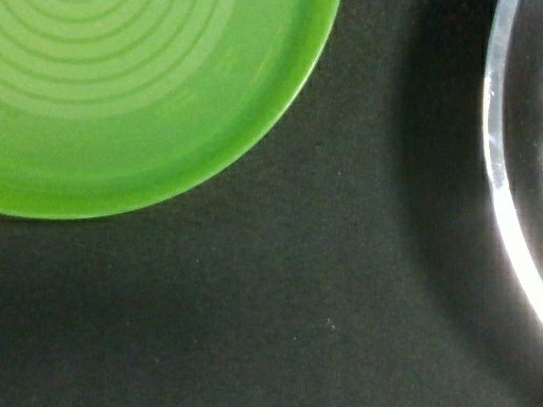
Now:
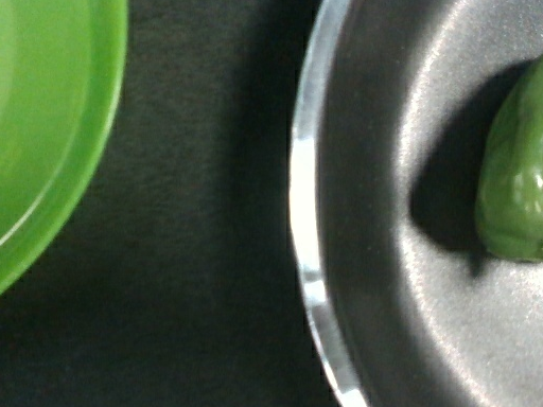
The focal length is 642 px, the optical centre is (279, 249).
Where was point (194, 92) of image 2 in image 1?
[378, 22]
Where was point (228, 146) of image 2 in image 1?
[402, 69]
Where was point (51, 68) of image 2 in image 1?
out of view
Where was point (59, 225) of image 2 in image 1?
[277, 114]
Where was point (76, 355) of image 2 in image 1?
[264, 230]
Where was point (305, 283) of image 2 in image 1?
[489, 164]
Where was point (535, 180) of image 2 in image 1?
out of view
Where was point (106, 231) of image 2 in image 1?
[296, 131]
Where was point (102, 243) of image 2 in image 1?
[292, 140]
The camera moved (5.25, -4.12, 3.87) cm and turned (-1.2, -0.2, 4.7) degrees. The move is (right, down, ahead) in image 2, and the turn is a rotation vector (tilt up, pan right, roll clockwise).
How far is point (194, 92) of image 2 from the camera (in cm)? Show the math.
Same point in image 1: (378, 22)
Lens distortion: small
Without the rotation = (378, 22) rotated by (1.2, 0.2, -4.7) degrees = (361, -1)
Disparity in x = 361 − 194 = 167 px
Pixels from centre = 361 − 279 = 82 px
Depth = (focal length × move right − pixels from centre × move ahead) ÷ disparity = (642 × 5.25 − 82 × 3.87) ÷ 167 = (3370.5 − 317.34) ÷ 167 = 3053.16 ÷ 167 = 18.3 cm
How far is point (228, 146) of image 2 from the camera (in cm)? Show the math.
Same point in image 1: (402, 69)
Lens distortion: small
Without the rotation = (402, 69) rotated by (1.2, 0.2, -4.7) degrees = (389, 45)
Disparity in x = 389 − 228 = 161 px
Pixels from centre = 389 − 279 = 110 px
Depth = (focal length × move right − pixels from centre × move ahead) ÷ disparity = (642 × 5.25 − 110 × 3.87) ÷ 161 = (3370.5 − 425.7) ÷ 161 = 2944.8 ÷ 161 = 18.3 cm
